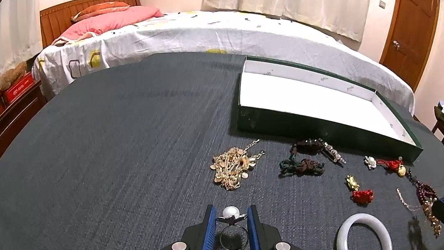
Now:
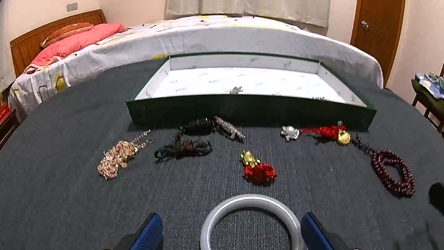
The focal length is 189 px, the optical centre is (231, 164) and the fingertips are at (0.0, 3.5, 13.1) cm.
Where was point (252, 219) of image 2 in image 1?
[360, 232]
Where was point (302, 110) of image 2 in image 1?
[376, 143]
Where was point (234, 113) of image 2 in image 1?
[329, 137]
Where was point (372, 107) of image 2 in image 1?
[419, 146]
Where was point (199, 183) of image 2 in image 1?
[322, 201]
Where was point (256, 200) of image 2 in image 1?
[367, 218]
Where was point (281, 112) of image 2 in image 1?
[362, 142]
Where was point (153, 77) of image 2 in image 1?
[241, 78]
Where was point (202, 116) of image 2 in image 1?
[310, 137]
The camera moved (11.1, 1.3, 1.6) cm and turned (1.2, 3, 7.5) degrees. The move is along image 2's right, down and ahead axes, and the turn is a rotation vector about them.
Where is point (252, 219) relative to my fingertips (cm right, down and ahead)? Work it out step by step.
Match in image 1: (360, 232)
Lens distortion: too large to triangulate
Depth ≈ 13.3 cm
Right of the camera = (x - centre x) · depth / focal length = (252 - 231) · 13.3 / 189 = 1.5 cm
Down from the camera = (y - centre y) · depth / focal length = (219 - 164) · 13.3 / 189 = 3.9 cm
Offset = (right, down, depth) - fingertips = (1.5, 3.9, 13.3) - (0.0, 3.5, 13.1) = (1.5, 0.4, 0.2) cm
Between the fingers? yes
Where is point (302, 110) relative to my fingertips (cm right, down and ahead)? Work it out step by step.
Match in image 1: (376, 143)
Lens distortion: too large to triangulate
Depth ≈ 20.5 cm
Right of the camera ≈ 8.3 cm
Down from the camera ≈ -6.4 cm
Offset = (right, down, depth) - fingertips = (8.3, -6.4, 20.5) - (0.0, 3.5, 13.1) = (8.3, -9.9, 7.4) cm
Between the fingers? no
